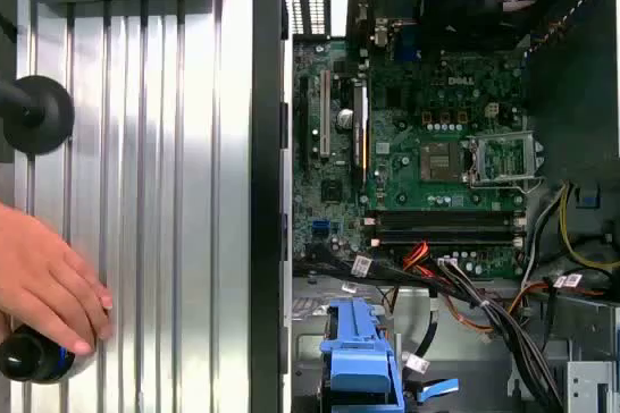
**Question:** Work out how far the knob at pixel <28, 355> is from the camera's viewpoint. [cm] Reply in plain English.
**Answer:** Measured from the camera, the knob at pixel <28, 355> is 41.7 cm away.

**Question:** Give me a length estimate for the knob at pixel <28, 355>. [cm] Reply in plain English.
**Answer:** Tip to tip, the knob at pixel <28, 355> measures about 6.3 cm.

